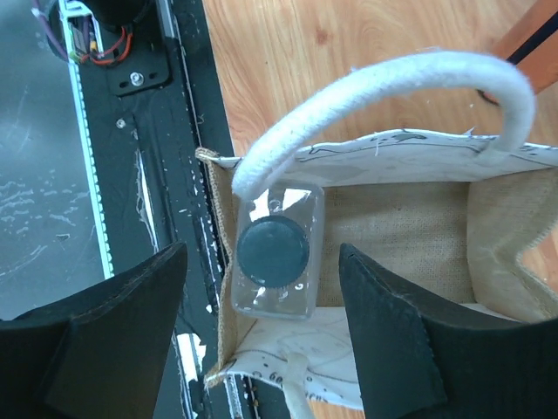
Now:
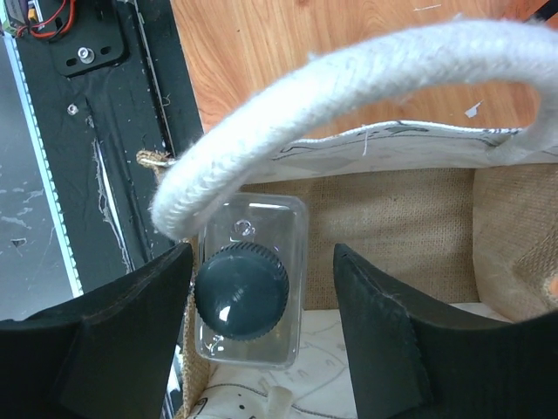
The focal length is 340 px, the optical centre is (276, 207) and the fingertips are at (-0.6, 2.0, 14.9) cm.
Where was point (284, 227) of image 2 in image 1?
[309, 206]
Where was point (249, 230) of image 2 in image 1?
[279, 208]
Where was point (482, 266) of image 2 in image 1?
[477, 267]
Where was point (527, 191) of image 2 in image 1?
[510, 195]
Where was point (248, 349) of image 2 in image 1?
[275, 300]
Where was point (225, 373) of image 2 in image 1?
[251, 339]
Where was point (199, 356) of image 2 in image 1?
[233, 311]
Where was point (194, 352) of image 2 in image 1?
[230, 308]
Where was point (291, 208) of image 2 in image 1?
[314, 192]
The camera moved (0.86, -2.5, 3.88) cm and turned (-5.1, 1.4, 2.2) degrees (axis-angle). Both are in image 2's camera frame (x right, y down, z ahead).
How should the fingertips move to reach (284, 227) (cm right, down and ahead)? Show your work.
In image 1: (309, 206)
Lens distortion: small
With the camera's turn undone = (309, 206) rotated by (5.1, -1.4, -2.2) degrees = (300, 175)
Parallax in y = 175 - 227 = -52 px
Pixels from centre = 175 - 207 = -32 px
Depth = (focal length · move down - pixels from centre · move ahead) / parallax = (340 · (-2.5) - (-32) · 3.88) / (-52) = (-850 - (-124.16)) / (-52) = -725.84 / (-52) = 14.0 cm
Right of the camera = (x - centre x) · depth / focal length = (284 - 276) · 14.0 / 340 = 0.3 cm
Down from the camera = (y - centre y) · depth / focal length = (227 - 207) · 14.0 / 340 = 0.8 cm
From the fingertips = (right, down, depth) - fingertips = (0.3, 0.8, 14.0) - (-0.6, 2.0, 14.9) = (0.9, -1.2, -0.9) cm
Would closing now pinch that exact spot? maybe
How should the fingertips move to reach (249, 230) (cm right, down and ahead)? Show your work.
In image 1: (279, 208)
Lens distortion: small
With the camera's turn undone = (279, 208) rotated by (5.1, -1.4, -2.2) degrees = (270, 178)
Parallax in y = 178 - 230 = -52 px
Pixels from centre = 178 - 207 = -29 px
Depth = (focal length · move down - pixels from centre · move ahead) / parallax = (340 · (-2.5) - (-29) · 3.88) / (-52) = (-850 - (-112.52)) / (-52) = -737.48 / (-52) = 14.2 cm
Right of the camera = (x - centre x) · depth / focal length = (249 - 276) · 14.2 / 340 = -1.1 cm
Down from the camera = (y - centre y) · depth / focal length = (230 - 207) · 14.2 / 340 = 1.0 cm
From the fingertips = (right, down, depth) - fingertips = (-1.1, 1.0, 14.2) - (-0.6, 2.0, 14.9) = (-0.5, -1.0, -0.7) cm
Would closing now pinch that exact spot? maybe
